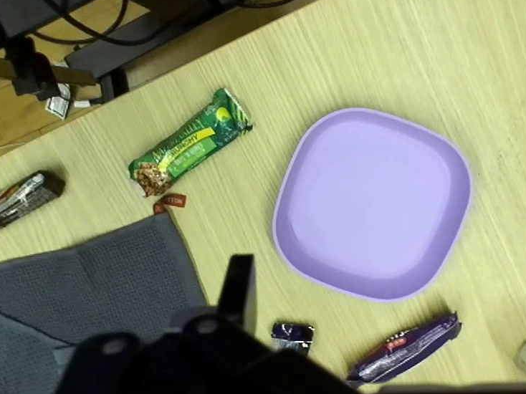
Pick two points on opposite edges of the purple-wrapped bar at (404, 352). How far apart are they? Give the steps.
Real size ≈ 3.8 cm
Edges: (395, 334), (413, 367)
Size in pixels = sqrt((413 - 395)^2 + (367 - 334)^2) = 38 px
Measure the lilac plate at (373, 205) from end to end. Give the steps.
Real size ≈ 18.6 cm
Edges: (337, 290), (405, 120)
Size in pixels = sqrt((405 - 337)^2 + (290 - 120)^2) = 183 px
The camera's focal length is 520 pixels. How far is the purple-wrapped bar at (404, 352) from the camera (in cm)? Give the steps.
Distance = focal length * real size / size in pixels = 520 * 3.8 / 38 = 52.0 cm
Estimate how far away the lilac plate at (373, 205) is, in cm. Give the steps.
Distance = focal length * real size / size in pixels = 520 * 18.6 / 183 = 52.9 cm
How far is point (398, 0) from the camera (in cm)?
50.1
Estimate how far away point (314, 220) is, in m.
0.550
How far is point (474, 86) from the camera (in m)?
0.520
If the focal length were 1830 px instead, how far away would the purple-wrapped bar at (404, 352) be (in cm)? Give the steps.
Distance = focal length * real size / size in pixels = 1830 * 3.8 / 38 = 183.0 cm
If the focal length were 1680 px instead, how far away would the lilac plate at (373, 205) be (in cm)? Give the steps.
Distance = focal length * real size / size in pixels = 1680 * 18.6 / 183 = 170.8 cm
